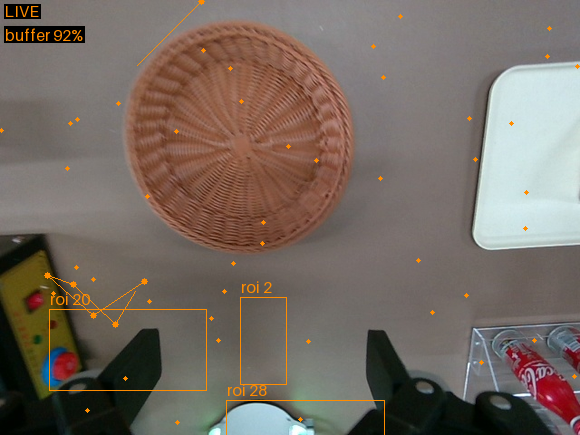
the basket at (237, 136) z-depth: 19.4 inches
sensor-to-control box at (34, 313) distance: 20.7 inches
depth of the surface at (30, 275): 20.5 inches
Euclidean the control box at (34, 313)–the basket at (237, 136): 16.0 inches
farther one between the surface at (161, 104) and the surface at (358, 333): the surface at (358, 333)
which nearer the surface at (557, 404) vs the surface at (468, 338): the surface at (557, 404)
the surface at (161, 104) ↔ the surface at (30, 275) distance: 12.8 inches
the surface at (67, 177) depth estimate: 20.3 inches
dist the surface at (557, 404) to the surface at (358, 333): 11.5 inches
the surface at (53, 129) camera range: 19.4 inches
